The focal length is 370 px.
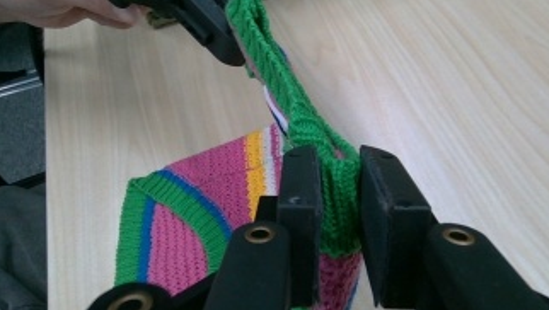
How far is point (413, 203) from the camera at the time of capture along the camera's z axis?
0.07m

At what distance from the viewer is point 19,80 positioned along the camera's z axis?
1.28m

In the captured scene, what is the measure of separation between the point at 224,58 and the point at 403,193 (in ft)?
0.49

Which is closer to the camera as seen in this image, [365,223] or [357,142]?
[365,223]

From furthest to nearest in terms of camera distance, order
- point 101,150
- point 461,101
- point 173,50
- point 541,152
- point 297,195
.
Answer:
point 173,50, point 101,150, point 461,101, point 541,152, point 297,195

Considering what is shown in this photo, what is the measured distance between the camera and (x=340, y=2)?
362 millimetres

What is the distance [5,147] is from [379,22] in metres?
1.23

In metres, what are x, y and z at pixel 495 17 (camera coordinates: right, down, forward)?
(0.205, -0.128, 0.327)

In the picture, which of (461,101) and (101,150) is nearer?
(461,101)

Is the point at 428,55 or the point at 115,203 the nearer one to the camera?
the point at 115,203

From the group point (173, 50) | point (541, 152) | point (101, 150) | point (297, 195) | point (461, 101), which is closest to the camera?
point (297, 195)

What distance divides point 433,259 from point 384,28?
0.32 meters

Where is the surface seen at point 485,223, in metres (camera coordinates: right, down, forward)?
(0.141, 0.046, 0.238)

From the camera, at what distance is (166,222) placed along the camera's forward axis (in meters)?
0.27

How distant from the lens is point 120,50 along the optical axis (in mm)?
365

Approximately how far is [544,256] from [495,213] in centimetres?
3.7

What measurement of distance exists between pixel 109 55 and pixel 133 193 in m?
0.16

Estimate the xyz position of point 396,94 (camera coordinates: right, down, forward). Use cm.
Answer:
(10.1, -5.0, 29.9)

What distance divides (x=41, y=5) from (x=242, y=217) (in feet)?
0.59

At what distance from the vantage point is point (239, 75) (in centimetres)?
33.0

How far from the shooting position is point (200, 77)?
1.100ft

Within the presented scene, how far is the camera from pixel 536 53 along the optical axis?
0.30m

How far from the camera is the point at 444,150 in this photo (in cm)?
26.9
